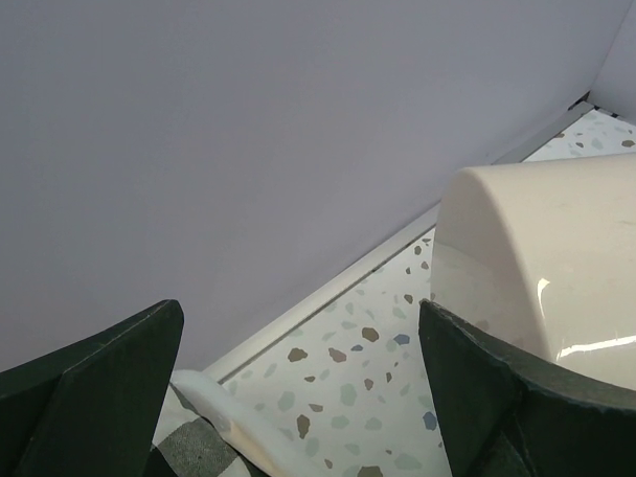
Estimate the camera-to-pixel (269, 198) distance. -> 34.3 cm
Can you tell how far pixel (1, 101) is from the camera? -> 18.9 cm
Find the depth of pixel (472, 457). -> 9.7 cm
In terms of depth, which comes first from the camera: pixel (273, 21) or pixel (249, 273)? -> pixel (273, 21)
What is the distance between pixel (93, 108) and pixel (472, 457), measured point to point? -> 23.1 cm
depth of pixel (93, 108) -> 21.6 cm
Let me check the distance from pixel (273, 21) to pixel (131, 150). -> 11.7 cm
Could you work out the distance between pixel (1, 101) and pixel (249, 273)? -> 23.4 cm
